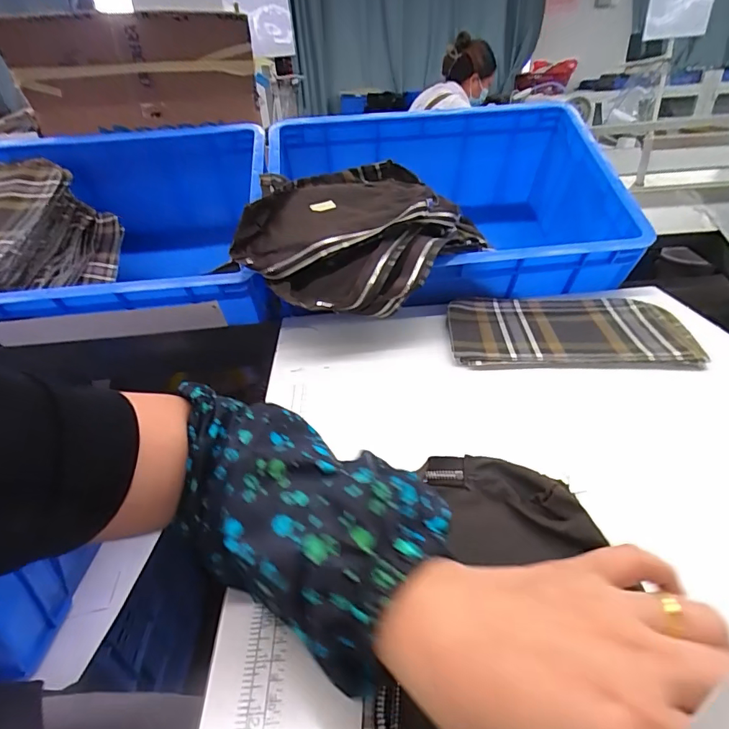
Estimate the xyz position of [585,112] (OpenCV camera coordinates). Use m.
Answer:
(0.850, -0.972, 1.726)

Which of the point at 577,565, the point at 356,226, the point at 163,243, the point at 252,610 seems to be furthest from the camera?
the point at 163,243

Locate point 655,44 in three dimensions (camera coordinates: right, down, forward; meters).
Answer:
(1.082, -1.191, 1.667)

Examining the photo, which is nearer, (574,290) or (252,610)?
(252,610)

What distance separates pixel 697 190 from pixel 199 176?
104.2 cm

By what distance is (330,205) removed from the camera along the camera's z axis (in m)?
0.594

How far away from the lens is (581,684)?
16.0cm

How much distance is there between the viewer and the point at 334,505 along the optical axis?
22.5cm

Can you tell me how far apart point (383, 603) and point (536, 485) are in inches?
7.29

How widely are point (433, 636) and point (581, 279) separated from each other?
1.931 feet

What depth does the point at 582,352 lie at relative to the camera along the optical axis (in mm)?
496

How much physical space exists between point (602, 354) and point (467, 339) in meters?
0.147

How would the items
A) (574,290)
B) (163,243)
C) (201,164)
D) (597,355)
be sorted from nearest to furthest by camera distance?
(597,355), (574,290), (201,164), (163,243)

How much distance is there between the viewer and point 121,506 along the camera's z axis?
0.274 meters

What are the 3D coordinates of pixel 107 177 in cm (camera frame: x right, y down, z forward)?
(-45.3, -32.9, 79.1)

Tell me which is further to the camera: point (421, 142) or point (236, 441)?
point (421, 142)

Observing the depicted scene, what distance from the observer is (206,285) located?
57.3 cm

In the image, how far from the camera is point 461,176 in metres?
0.873

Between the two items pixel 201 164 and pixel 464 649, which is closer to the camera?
pixel 464 649

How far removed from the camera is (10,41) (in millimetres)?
695

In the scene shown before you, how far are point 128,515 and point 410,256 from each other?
39.8 cm

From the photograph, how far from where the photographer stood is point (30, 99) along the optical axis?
2.465 feet

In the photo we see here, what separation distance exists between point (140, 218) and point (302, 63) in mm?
1674
